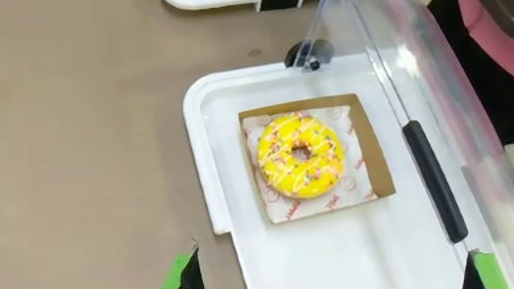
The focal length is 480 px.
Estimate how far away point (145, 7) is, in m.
0.580
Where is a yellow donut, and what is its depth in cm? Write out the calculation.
Position in the image: (301, 151)
Endpoints: (258, 156), (343, 156)
Span in pixels = 343 − 258 = 85 px
Actual span ≈ 9.0 cm
Distance = focal length × actual span ÷ span in pixels = 480 × 9.0 ÷ 85 = 50.8 cm
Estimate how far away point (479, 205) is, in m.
0.339
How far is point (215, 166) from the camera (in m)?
0.480
